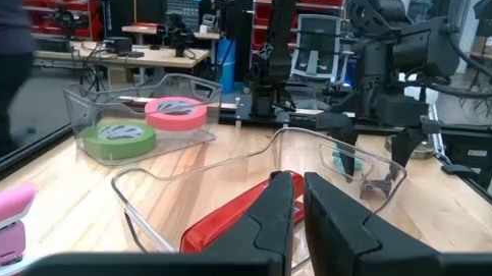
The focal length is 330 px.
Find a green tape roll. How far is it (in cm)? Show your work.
Position in the image: (116, 140)
Edge pixels: (118, 121), (118, 159)
Span in pixels = 159 - 121 = 38 px
Physical span ≈ 6.6 cm
Distance from the camera = focal length × physical span / span in pixels = 330 × 6.6 / 38 = 57.3 cm
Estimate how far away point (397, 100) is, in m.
0.44
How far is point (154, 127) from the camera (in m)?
0.61
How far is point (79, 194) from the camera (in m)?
0.44
